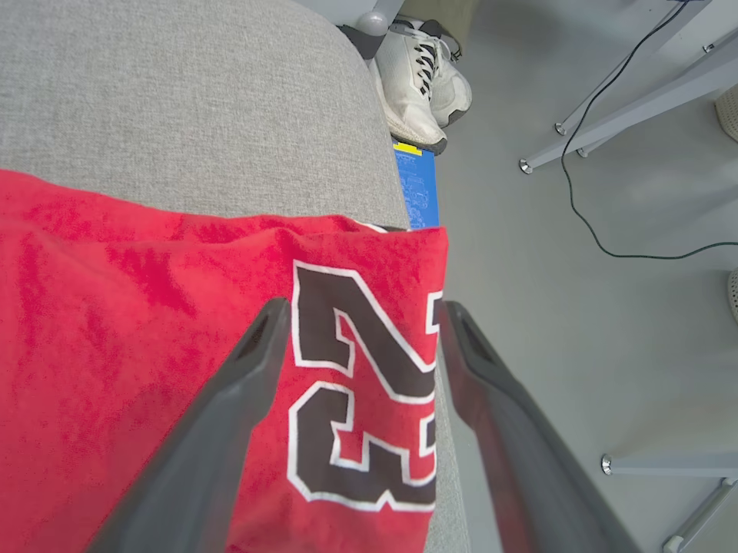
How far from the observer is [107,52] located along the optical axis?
0.646 feet

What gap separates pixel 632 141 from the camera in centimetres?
134.2

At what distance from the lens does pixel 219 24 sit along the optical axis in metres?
0.243

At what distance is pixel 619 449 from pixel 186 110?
116.6 cm

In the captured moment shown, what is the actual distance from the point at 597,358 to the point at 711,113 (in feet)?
4.572

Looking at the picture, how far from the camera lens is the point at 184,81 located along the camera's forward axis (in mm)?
215

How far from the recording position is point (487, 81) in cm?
113.2

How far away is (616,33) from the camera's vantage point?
4.805 feet

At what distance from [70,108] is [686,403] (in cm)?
147.2

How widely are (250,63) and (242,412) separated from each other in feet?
0.804

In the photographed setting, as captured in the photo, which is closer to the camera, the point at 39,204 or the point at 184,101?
the point at 39,204

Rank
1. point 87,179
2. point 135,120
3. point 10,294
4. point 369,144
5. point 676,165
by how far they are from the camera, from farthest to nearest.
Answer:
point 676,165, point 369,144, point 135,120, point 87,179, point 10,294

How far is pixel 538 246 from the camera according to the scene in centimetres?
103.4

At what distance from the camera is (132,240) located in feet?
0.511

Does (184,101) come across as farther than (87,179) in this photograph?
Yes

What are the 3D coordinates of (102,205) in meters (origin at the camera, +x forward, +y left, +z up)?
(0.165, 0.122, 0.033)

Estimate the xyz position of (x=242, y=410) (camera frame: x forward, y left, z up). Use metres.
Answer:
(0.075, 0.026, -0.027)

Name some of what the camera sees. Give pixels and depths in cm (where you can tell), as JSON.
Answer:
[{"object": "garment", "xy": [89, 346], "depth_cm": 13.5}, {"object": "cable", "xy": [626, 256]}]
